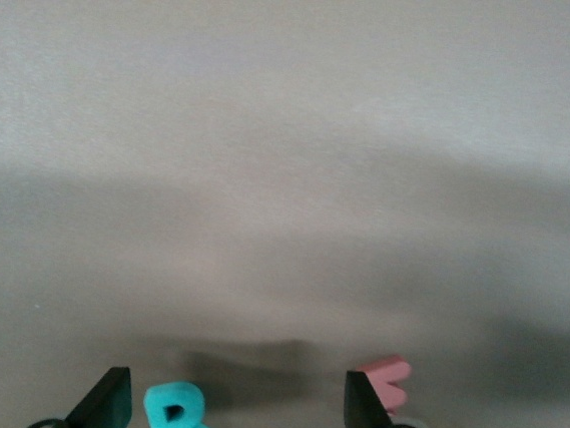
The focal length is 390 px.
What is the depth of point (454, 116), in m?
0.171
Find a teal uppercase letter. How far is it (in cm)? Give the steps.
Position in the image: (175, 406)
Opposite edges: (150, 427), (203, 413)
Size in pixels = √((203 − 150)² + (427 − 413)²) = 55 px
Physical size ≈ 2.5 cm
Distance = focal length × physical size ÷ size in pixels = 390 × 2.5 ÷ 55 = 17.7 cm
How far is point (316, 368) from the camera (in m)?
0.185
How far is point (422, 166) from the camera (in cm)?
17.3
